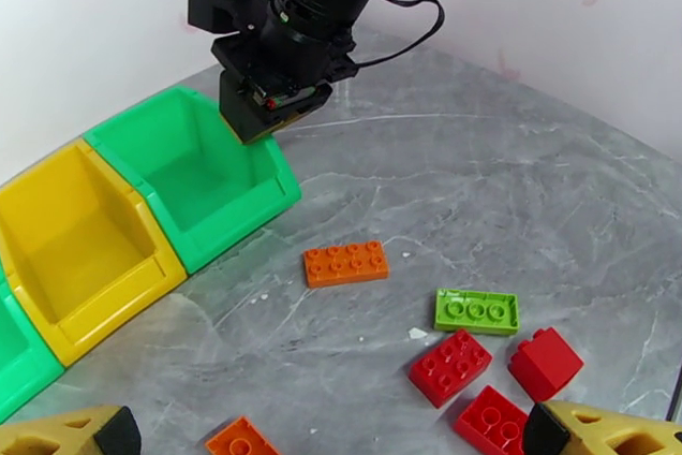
Turn the photo upside down with a half-turn. Is the lime green brick at <475, 311> then to the left or right of the orange lego at <240, 450>?
left
For someone standing in front of the camera and facing it, is the lime green brick at <475, 311> to their left or right?
left
Would the yellow bin at <88, 259> have to move rightward in the picture to reach its centre?
yes
